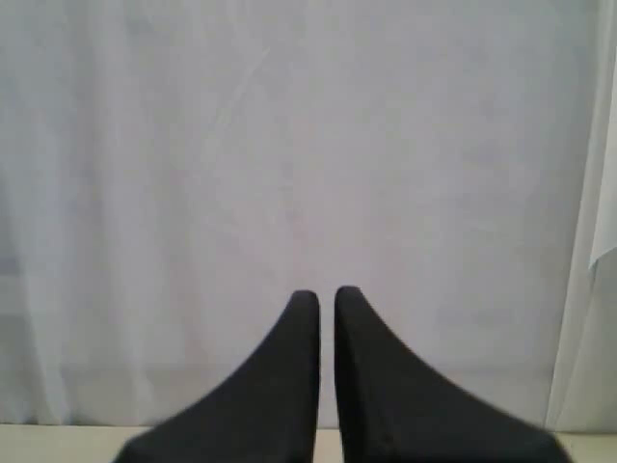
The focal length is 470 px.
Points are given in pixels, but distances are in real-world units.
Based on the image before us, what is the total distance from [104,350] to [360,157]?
57.0cm

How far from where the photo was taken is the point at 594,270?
75.0 centimetres

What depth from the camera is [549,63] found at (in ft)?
2.286

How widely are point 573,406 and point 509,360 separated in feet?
0.436

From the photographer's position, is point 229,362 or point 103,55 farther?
point 229,362

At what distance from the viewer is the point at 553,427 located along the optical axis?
81.4 cm

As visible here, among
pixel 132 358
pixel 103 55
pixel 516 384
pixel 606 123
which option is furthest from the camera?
pixel 132 358

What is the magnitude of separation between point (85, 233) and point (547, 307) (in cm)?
77.4

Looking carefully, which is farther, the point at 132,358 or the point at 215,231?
the point at 132,358

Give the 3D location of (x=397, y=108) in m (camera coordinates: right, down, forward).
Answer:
(0.138, -0.159, 0.728)

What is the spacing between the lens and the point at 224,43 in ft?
2.394

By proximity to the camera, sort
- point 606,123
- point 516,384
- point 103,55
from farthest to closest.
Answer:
point 516,384
point 103,55
point 606,123

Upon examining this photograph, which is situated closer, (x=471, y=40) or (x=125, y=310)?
(x=471, y=40)

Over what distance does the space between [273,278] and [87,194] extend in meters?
0.341

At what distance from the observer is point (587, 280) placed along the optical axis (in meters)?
0.755

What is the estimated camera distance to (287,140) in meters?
0.753

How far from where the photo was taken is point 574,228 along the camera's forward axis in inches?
29.30

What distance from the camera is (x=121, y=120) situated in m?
0.767

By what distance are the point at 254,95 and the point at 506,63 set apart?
1.237 ft

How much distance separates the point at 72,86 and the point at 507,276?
2.484ft

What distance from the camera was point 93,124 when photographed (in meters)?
0.772

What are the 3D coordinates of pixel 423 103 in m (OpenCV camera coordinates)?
(0.176, -0.165, 0.723)

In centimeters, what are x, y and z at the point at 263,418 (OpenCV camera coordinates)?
(-0.6, 2.7, 6.2)
